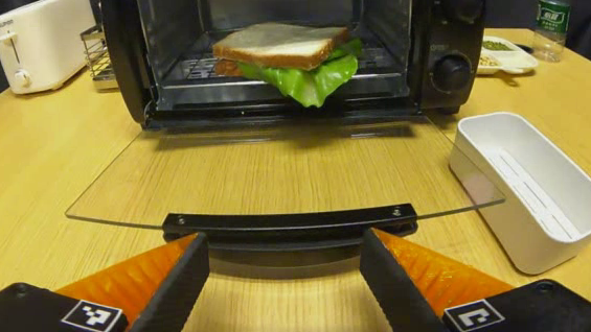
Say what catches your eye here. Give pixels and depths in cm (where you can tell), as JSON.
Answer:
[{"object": "oven door", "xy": [282, 173], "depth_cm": 26.7}, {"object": "white rectangular tray", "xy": [531, 189], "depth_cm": 20.6}, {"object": "black door handle", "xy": [290, 223]}, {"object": "white toaster", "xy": [40, 38], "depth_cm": 34.5}, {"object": "sandwich", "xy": [285, 53], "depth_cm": 25.3}, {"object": "bottle", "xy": [550, 6], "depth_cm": 33.4}]

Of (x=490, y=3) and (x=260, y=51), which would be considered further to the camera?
(x=490, y=3)

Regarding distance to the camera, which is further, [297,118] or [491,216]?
[297,118]

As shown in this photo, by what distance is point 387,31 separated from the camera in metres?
0.305

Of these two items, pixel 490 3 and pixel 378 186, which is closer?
pixel 378 186

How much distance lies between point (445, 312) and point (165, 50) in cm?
33.0

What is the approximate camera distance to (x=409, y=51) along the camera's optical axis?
0.255 metres

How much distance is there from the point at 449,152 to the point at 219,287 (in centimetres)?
21.5

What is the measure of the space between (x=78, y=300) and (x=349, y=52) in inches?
11.13

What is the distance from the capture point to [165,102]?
11.62 inches

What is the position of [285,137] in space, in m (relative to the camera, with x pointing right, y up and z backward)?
(-0.010, 0.030, -0.305)

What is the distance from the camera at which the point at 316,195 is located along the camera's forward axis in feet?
0.807

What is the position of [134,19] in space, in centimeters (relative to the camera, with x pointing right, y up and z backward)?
(-13.8, 13.4, -23.1)

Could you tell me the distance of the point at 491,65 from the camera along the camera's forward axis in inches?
14.21

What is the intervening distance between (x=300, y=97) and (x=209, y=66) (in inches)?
4.96

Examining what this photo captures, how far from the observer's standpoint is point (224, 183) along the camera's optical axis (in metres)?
0.261

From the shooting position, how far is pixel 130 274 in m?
0.109

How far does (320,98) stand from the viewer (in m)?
0.257
